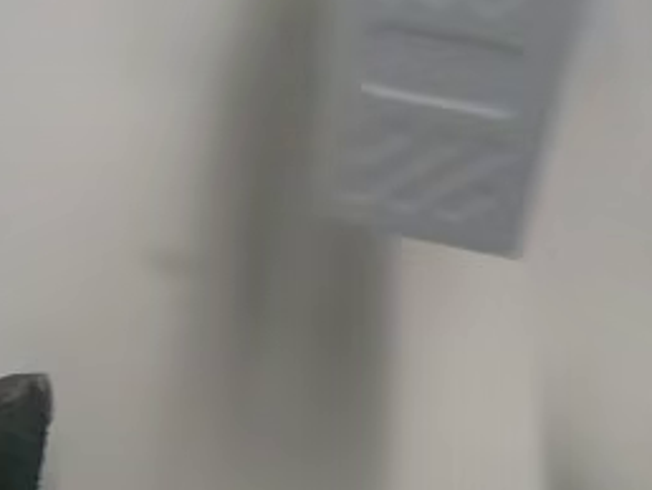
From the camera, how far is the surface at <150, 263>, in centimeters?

I'd say 14.8 cm.

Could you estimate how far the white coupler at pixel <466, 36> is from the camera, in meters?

Somewhere near 0.091 m.

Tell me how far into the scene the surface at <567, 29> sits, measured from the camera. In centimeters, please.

Close to 8.9 cm.

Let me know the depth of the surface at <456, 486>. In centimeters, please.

Somewhere near 12.3 cm.

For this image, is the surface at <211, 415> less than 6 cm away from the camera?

No.

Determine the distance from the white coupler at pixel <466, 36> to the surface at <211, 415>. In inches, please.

approx 2.5 in

